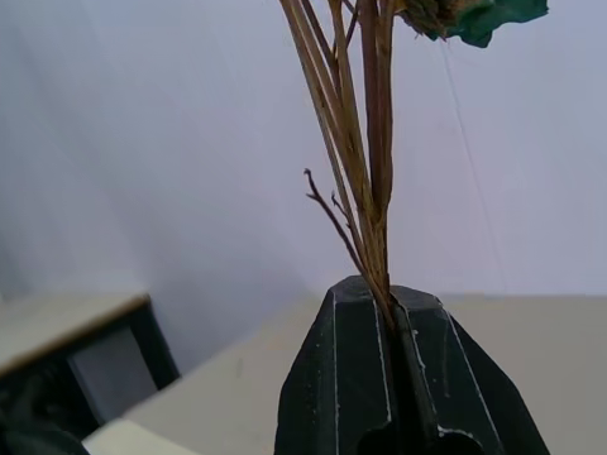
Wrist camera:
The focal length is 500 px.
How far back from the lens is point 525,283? Approximately 62.5cm
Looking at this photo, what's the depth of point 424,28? Approximately 10.5cm
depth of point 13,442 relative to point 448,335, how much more Approximately 15.7cm
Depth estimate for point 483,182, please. Approximately 61.6cm
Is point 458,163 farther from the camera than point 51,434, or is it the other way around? Point 458,163
